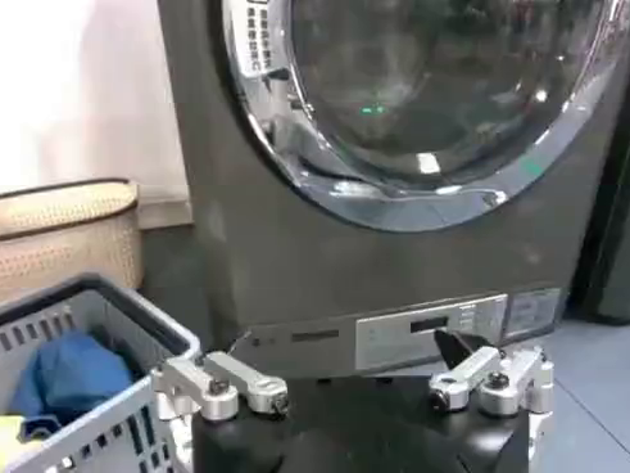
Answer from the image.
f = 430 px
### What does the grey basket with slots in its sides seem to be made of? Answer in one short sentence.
It seems to be made of plastic.

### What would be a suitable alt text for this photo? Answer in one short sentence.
A robot gripper faces a dark front-loading laundry machine, with baskets on the left.

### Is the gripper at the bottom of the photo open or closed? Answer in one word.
Open

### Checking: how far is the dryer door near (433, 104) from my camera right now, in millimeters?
605

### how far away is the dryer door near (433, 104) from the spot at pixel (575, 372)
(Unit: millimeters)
544

